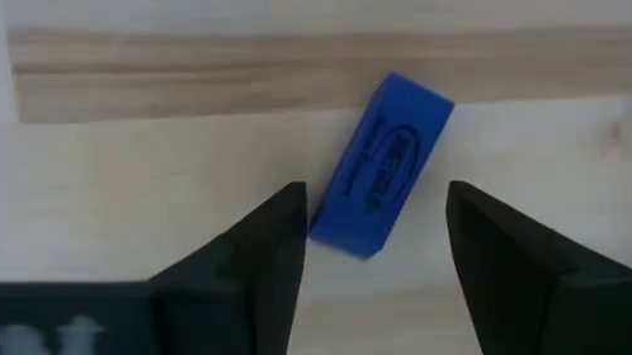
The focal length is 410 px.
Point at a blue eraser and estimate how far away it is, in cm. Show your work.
Pixel: (380, 162)
Endpoints: (338, 248), (421, 86)
Size in pixels = sqrt((421 - 338)^2 + (248 - 86)^2) = 182 px
Physical size: about 4.7 cm
Distance from the camera = focal length * physical size / size in pixels = 410 * 4.7 / 182 = 10.6 cm
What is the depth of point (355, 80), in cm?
10.8
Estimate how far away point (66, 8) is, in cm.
9.6
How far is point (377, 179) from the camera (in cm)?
10.4
